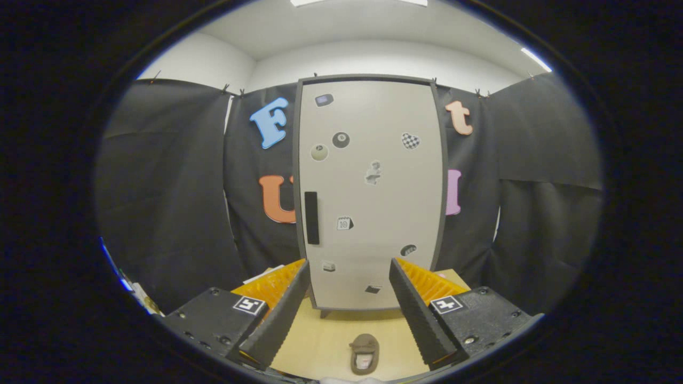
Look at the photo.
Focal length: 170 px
A string stretched from the spot at (391, 92) to the spot at (227, 279) would measure 156.7 cm.
A string stretched from the spot at (299, 150) to the spot at (387, 104) would measure 27.9 cm.
A string stretched from the spot at (235, 265) to the spot at (410, 92) would measure 155.5 cm.
The range from the camera to the spot at (265, 226) is 106.0 cm.
